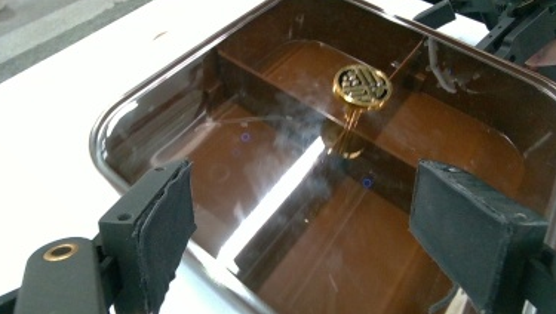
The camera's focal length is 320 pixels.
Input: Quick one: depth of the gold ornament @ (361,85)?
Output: Depth: 18.5 cm.
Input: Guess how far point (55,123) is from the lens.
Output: 29.4 cm.
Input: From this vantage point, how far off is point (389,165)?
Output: That's 22.0 cm.
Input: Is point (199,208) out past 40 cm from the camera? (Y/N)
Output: N
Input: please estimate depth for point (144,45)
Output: Around 36.2 cm.
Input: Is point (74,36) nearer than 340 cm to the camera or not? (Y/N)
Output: Y
